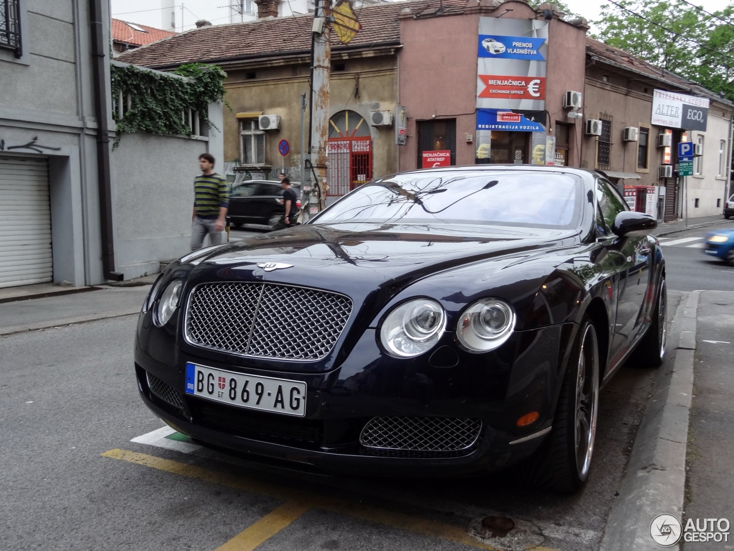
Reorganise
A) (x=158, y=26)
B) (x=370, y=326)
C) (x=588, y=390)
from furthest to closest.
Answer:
(x=158, y=26) → (x=588, y=390) → (x=370, y=326)

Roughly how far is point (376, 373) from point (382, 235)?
3.83 feet

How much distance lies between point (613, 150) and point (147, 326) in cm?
2649

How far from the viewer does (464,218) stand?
3.94 meters

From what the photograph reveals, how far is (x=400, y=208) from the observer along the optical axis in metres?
4.25

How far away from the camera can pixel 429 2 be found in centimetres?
2288

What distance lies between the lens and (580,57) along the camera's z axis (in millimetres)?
23812

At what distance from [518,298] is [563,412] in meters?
0.56

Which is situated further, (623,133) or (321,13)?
(623,133)

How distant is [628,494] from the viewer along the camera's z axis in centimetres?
298

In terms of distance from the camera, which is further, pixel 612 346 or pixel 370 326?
pixel 612 346

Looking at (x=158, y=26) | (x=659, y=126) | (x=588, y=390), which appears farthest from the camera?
(x=158, y=26)

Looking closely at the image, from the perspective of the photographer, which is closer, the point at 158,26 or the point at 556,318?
the point at 556,318

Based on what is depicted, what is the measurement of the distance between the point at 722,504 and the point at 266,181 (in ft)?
63.4

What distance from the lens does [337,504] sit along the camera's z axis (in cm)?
302

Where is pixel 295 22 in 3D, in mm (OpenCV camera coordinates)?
(-2665, -9376, 26000)

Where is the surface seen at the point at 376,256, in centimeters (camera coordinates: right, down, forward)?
(4, -8, 300)

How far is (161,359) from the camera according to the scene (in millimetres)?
3029

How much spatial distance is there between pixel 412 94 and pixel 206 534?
69.2ft

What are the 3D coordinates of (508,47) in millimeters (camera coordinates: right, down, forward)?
(4451, -7130, 22016)

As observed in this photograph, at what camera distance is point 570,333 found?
111 inches

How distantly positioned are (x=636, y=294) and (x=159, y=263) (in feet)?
31.1

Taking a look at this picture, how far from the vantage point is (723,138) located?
38031 millimetres
